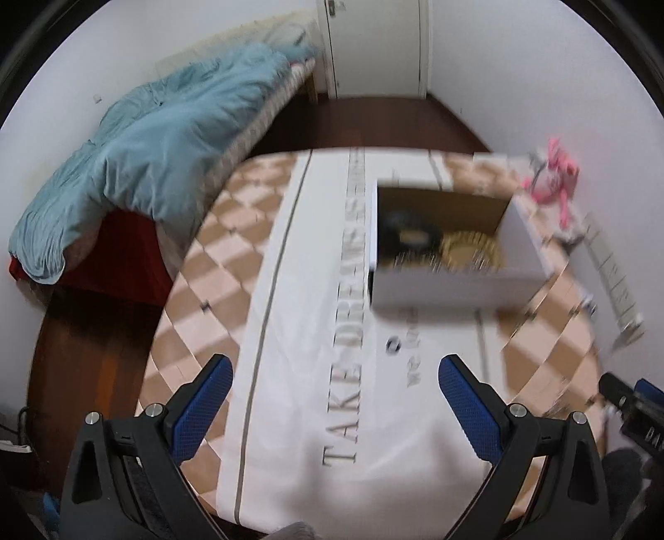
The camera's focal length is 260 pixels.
> what depth is point x=413, y=101 at
Roughly is fine. Use a full sentence.
Along the camera's viewing axis, point x=413, y=101 is 1820 mm out.
> what depth is point x=426, y=379 at
Roughly is fine. Use a full sentence.
From the viewpoint of this photo, point x=426, y=379 is 214 mm away.
> Which is farther from the spot the photo was taken from, point x=406, y=411 or point x=399, y=81? Use a full sentence.
Measured from the camera, the farther of point x=406, y=411 and point x=399, y=81 is point x=399, y=81.
> I'd like the distance from the camera to point x=509, y=113. Roughly is fine. Use a full sentence.
Seen from the camera, point x=509, y=113 lies at a depth of 814 mm.
> Is it more than 92 mm from the camera to point x=260, y=455? (Y/N)
Y
> What's the range from the camera to point x=503, y=354? Roughly is fine. Use a full sentence.
Point x=503, y=354 is at a depth of 214 mm.
